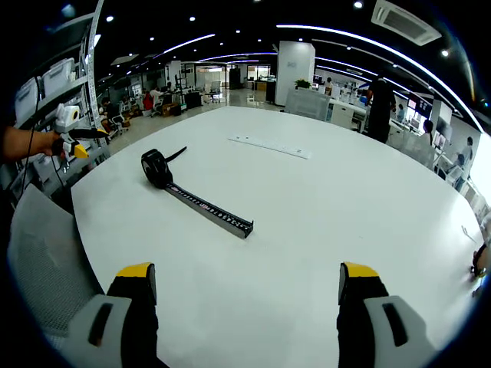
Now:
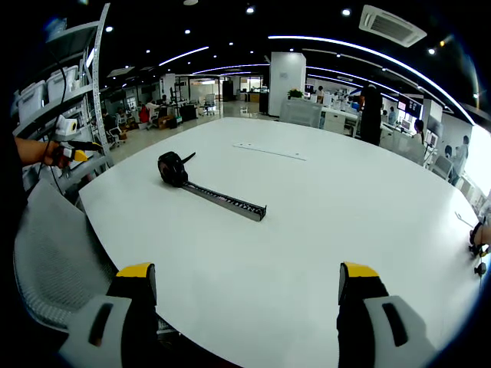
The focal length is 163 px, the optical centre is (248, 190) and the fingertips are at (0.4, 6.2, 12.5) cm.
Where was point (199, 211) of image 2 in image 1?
[180, 220]
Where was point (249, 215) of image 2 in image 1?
[233, 231]
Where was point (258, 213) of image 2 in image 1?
[243, 229]
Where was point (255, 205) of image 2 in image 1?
[241, 218]
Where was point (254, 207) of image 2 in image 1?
[239, 221]
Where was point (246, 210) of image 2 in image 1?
[230, 224]
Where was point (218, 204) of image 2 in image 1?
[200, 213]
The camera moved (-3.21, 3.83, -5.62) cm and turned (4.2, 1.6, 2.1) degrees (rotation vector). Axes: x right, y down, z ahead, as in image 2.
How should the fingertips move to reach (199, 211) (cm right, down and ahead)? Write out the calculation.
In image 1: (180, 220)
Lens distortion: too large to triangulate
Estimated depth ≈ 33.2 cm
Right of the camera ≈ -10.4 cm
Down from the camera ≈ 4.6 cm
From the fingertips = (right, down, depth) − fingertips = (-10.4, 4.6, 33.2) − (0.4, 6.2, 12.5) = (-10.8, -1.6, 20.7) cm
Would closing now pinch that exact spot? no
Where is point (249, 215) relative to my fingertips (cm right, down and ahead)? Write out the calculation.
In image 1: (233, 231)
Lens distortion: small
Without the rotation = (233, 231) rotated by (-4.2, -1.6, -2.1) degrees = (230, 245)
Parallax in y = 245 − 215 = 30 px
Pixels from centre = 245 − 190 = 55 px
Depth = (focal length × move down − pixels from centre × move ahead) / parallax = (163 × 3.83 − 55 × (-5.62)) / 30 = (624.29 − (-309.1)) / 30 = 933.39 / 30 = 31.1 cm
Right of the camera ≈ 0.3 cm
Down from the camera ≈ 4.9 cm
From the fingertips = (right, down, depth) − fingertips = (0.3, 4.9, 31.1) − (0.4, 6.2, 12.5) = (-0.1, -1.3, 18.6) cm
Would closing now pinch that exact spot? no
